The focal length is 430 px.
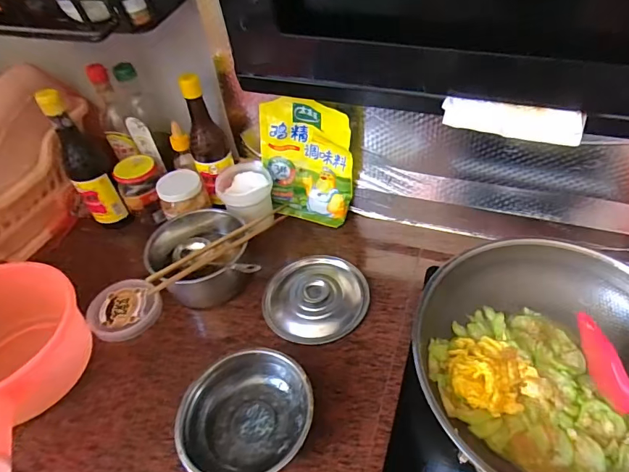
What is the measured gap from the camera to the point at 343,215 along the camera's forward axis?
0.80 m

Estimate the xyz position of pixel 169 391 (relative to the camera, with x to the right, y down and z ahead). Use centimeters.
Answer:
(-19.6, 21.5, 62.2)

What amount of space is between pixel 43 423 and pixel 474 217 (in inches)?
27.79

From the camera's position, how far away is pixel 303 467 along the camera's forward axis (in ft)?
1.74

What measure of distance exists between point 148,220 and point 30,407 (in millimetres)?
356

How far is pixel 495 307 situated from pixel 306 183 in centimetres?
39.6

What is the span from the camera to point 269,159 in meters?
0.79

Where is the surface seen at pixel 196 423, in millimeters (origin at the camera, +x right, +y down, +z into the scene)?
(-144, 232, 554)

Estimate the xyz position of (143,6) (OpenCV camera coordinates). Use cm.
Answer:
(-21.8, -29.7, 57.7)

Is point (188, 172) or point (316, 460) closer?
point (316, 460)

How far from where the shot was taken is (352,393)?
587 millimetres

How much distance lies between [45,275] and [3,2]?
406mm

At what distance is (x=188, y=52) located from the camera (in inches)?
30.59

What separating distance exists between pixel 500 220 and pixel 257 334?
0.45 metres

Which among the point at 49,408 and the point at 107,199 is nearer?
the point at 49,408

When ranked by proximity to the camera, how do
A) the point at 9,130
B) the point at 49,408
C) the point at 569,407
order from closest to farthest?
the point at 569,407
the point at 49,408
the point at 9,130

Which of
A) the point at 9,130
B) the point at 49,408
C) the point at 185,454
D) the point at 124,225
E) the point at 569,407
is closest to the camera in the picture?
the point at 569,407

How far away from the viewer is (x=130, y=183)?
2.554 feet

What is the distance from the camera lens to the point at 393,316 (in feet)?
2.17

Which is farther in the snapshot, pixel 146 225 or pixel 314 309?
pixel 146 225

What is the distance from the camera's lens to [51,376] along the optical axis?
58.1cm

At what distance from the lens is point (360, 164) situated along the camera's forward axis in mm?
775

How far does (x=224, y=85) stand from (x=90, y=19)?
216 millimetres
